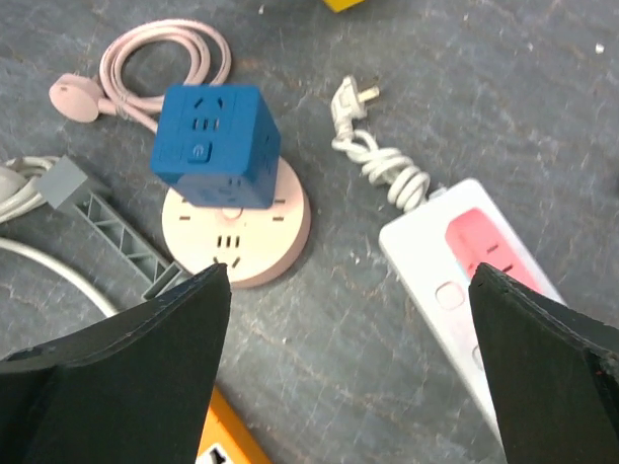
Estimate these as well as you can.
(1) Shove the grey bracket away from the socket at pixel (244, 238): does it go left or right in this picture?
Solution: Left.
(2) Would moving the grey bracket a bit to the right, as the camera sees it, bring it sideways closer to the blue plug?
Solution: Yes.
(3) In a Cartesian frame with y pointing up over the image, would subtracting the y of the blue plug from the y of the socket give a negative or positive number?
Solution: Negative.
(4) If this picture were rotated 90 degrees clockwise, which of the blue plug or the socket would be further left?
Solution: The socket.
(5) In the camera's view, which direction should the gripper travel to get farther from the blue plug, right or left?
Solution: Right.
